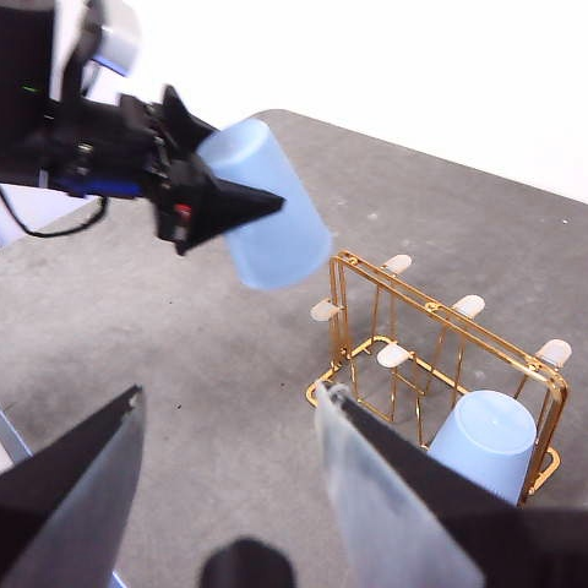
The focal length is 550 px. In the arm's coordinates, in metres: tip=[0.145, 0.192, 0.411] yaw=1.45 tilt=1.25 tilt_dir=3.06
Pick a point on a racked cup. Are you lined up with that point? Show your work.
Racked cup: pixel (482, 441)
Where the gripper would land if lowered vertically: below the picture
Error right in the picture ≈ 0.149 m
Error up in the picture ≈ 0.148 m
Picture right, in the arm's axes = (cos(yaw), sin(yaw)) = (cos(1.45), sin(1.45)) = (0.121, 0.993)
Picture up, in the arm's axes = (-sin(yaw), cos(yaw)) = (-0.993, 0.121)
Move = error right · picture right + error up · picture up = 0.149 · (0.121, 0.993) + 0.148 · (-0.993, 0.121) = (-0.129, 0.166) m
New position = tip + move = (0.145, 0.192) + (-0.129, 0.166) = (0.016, 0.358) m
Distance to move = √((-0.129)² + 0.166²) = 0.210 m
Lined up (within 0.02 m)? 0.210 ≥ 0.02, so no
